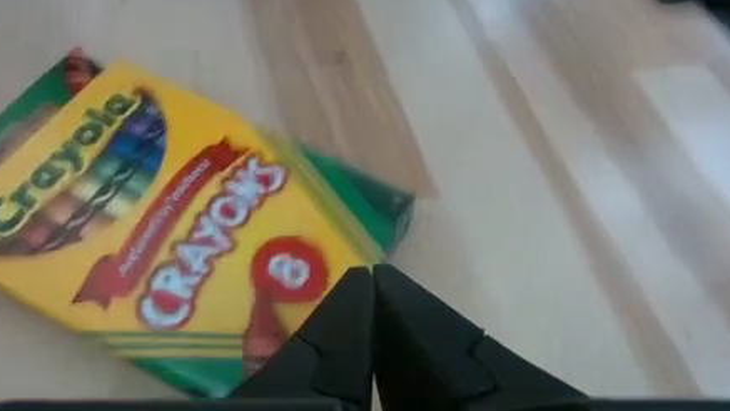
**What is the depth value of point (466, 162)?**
16.2 centimeters.

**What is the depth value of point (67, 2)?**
17.8 centimeters.

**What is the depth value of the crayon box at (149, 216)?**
13.2 centimeters.

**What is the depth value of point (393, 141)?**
16.3 centimeters.

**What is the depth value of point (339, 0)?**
19.8 centimeters.

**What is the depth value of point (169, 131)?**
14.9 centimeters.

